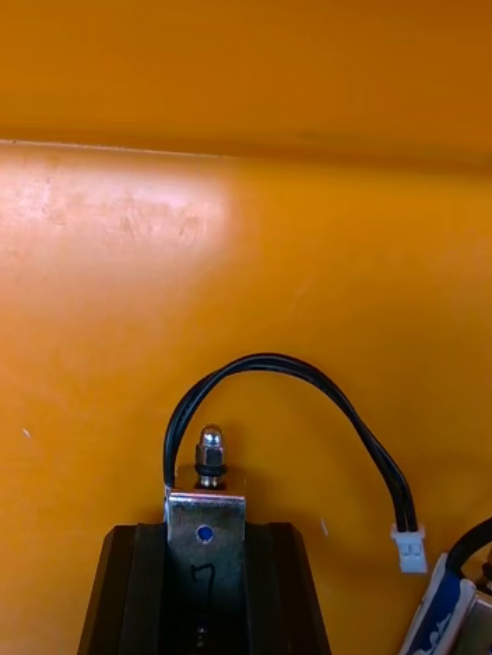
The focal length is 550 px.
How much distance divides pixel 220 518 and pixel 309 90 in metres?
0.071

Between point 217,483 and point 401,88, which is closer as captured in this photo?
point 401,88

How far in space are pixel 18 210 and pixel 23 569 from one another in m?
0.073

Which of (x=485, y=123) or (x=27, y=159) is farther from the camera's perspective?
(x=27, y=159)

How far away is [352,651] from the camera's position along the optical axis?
11.2 cm

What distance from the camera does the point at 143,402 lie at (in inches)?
4.29

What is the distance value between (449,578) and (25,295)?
9.5cm

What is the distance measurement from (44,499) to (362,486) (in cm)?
6.3

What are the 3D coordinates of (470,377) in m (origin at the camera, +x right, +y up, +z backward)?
(0.043, -0.009, -0.109)

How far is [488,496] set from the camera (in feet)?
0.362

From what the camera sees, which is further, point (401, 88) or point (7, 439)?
point (7, 439)

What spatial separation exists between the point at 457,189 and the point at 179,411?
0.068m

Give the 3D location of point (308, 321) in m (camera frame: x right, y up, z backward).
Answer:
(0.012, 0.001, -0.108)

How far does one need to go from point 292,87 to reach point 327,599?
0.094 m

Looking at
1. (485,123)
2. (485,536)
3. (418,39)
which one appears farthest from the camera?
(485,536)

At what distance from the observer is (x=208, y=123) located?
0.299ft

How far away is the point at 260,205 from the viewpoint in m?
0.106

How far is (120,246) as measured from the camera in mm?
107

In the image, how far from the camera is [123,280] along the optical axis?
4.23 inches

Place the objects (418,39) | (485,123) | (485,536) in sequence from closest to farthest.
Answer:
(418,39) → (485,123) → (485,536)

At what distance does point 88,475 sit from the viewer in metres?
0.110

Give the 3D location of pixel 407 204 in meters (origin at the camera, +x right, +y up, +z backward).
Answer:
(0.031, 0.024, -0.106)

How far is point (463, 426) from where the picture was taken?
0.359ft
